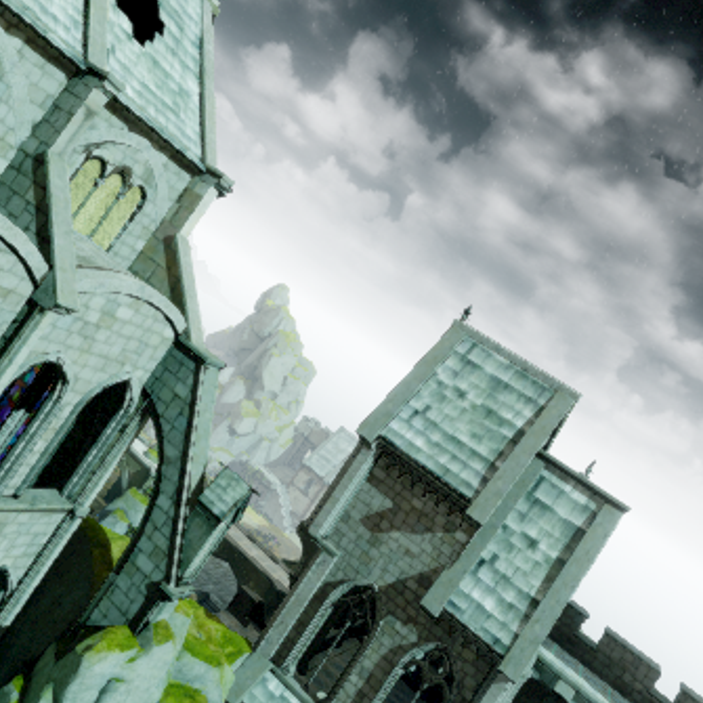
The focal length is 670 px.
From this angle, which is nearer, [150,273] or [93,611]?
[93,611]

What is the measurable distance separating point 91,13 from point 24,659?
19.5 metres

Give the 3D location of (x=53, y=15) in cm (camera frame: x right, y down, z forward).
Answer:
(-761, -868, 1733)

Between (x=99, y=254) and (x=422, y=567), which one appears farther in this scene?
(x=422, y=567)

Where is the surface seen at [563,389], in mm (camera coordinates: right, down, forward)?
(7890, 1339, 24462)

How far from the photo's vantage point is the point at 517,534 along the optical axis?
2339 cm

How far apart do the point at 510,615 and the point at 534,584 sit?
1.32 metres

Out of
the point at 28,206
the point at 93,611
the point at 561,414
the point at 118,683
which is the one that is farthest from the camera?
the point at 561,414

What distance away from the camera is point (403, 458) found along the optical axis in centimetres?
2379

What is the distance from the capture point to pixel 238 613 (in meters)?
28.3

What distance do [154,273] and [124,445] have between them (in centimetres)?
578

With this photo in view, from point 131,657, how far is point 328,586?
7.02 m

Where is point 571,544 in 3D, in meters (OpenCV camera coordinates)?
(7.64, 6.57, 23.00)

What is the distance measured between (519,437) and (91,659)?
14.8 m

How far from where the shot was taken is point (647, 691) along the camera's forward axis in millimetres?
25811

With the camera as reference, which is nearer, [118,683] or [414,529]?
[118,683]

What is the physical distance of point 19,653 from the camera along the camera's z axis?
22.3 meters

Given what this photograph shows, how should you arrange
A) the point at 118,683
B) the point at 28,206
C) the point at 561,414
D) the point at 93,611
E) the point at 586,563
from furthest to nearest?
the point at 561,414
the point at 586,563
the point at 93,611
the point at 118,683
the point at 28,206

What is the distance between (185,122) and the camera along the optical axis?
75.1ft

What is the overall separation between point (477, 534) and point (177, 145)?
16.4m

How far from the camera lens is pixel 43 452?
66.5 ft

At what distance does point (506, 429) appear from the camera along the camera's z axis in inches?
946

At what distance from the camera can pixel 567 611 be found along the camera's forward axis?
27.4m
